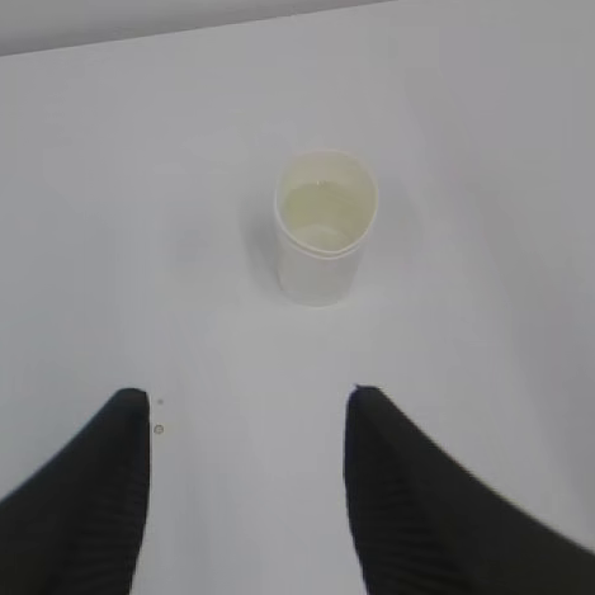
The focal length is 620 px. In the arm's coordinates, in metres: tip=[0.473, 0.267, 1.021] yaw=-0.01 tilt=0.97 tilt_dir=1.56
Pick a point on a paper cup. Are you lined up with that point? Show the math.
Paper cup: pixel (325, 228)
Going straight down, the gripper lands: below the picture
Error right in the picture ≈ 0.058 m
Error up in the picture ≈ 0.229 m
Picture right, in the arm's axes = (cos(yaw), sin(yaw)) = (cos(-0.01), sin(-0.01)) = (1.000, -0.010)
Picture up, in the arm's axes = (-sin(yaw), cos(yaw)) = (0.010, 1.000)
Move = error right × picture right + error up × picture up = 0.058 × (1.000, -0.010) + 0.229 × (0.010, 1.000) = (0.060, 0.228) m
New position = tip + move = (0.473, 0.267) + (0.060, 0.228) = (0.533, 0.495) m
Distance to move = √(0.060² + 0.228²) = 0.236 m
Lined up (within 0.02 m)? 0.236 ≥ 0.02, so no
